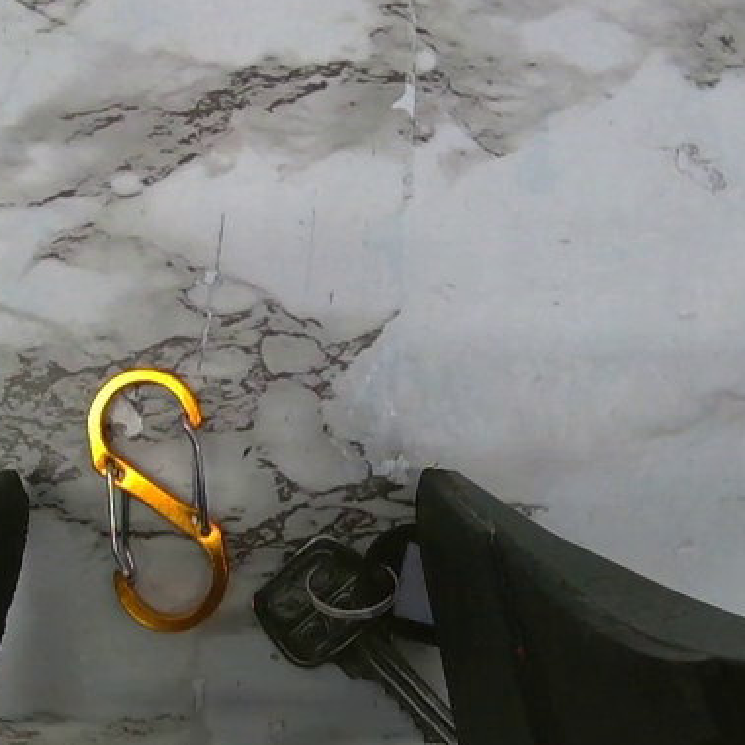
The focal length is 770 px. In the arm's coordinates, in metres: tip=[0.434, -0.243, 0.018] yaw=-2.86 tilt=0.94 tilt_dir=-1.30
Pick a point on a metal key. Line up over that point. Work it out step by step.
Metal key: at (337, 603)
Spot straight below the gripper: (222, 487)
Error right in the picture ≈ 0.022 m
Error up in the picture ≈ -0.023 m
Picture right, in the arm's axes = (cos(yaw), sin(yaw)) = (cos(-2.86), sin(-2.86)) = (-0.961, -0.278)
Picture up, in the arm's axes = (-sin(yaw), cos(yaw)) = (0.278, -0.961)
Move = error right × picture right + error up × picture up = 0.022 × (-0.961, -0.278) + (-0.023) × (0.278, -0.961) = (-0.028, 0.016) m
Goal = tip + move = (0.434, -0.243) + (-0.028, 0.016) = (0.406, -0.227) m
Length of the move = √((-0.028)² + 0.016²) = 0.032 m
Already lined up (within 0.02 m)? 0.032 ≥ 0.02, so no
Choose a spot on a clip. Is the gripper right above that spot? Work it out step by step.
Clip: at (155, 499)
Spot straight below the gripper: (222, 487)
Error right in the picture ≈ -0.013 m
Error up in the picture ≈ -0.002 m
Picture right, in the arm's axes = (cos(yaw), sin(yaw)) = (cos(-2.86), sin(-2.86)) = (-0.961, -0.278)
Picture up, in the arm's axes = (-sin(yaw), cos(yaw)) = (0.278, -0.961)
Move = error right × picture right + error up × picture up = -0.013 × (-0.961, -0.278) + (-0.002) × (0.278, -0.961) = (0.012, 0.006) m
Goal = tip + move = (0.434, -0.243) + (0.012, 0.006) = (0.446, -0.237) m
Length of the move = √(0.012² + 0.006²) = 0.013 m
Lined up (within 0.02 m)? 0.013 < 0.02, so yes
